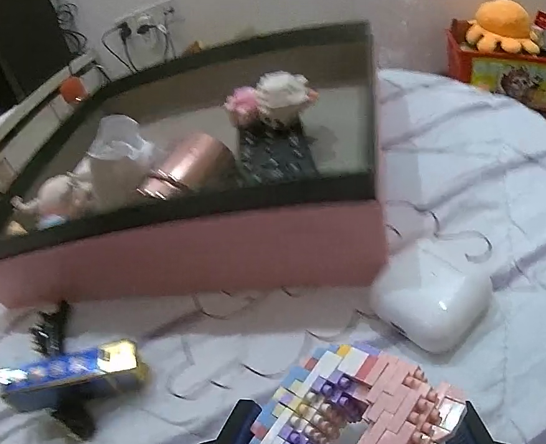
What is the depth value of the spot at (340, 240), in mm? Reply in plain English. 151 millimetres from the camera.
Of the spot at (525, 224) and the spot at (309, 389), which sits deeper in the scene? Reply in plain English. Probably the spot at (525, 224).
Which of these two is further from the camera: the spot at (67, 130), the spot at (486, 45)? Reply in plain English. The spot at (486, 45) sits farther back.
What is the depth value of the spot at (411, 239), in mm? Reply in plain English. Looks like 175 millimetres.
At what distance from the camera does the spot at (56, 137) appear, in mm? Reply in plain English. The spot at (56, 137) sits about 315 millimetres away.
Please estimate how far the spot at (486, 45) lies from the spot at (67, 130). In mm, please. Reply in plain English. Approximately 887 millimetres.
